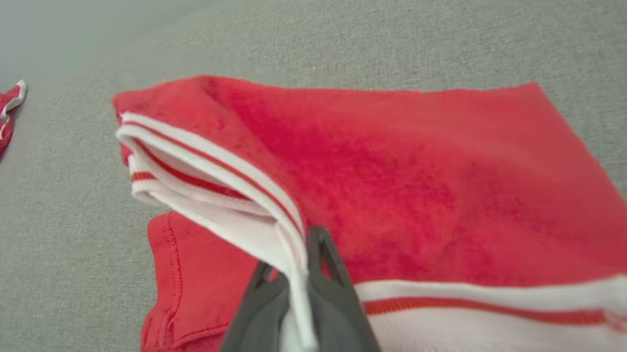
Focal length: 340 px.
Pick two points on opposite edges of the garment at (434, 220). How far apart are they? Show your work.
True size ≈ 24.5 cm
Opposite edges: (157, 271), (614, 188)
Size in pixels = sqrt((614 - 157)^2 + (271 - 188)^2) = 464 px
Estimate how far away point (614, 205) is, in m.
0.14
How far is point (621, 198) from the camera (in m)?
0.14
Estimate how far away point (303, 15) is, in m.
0.28
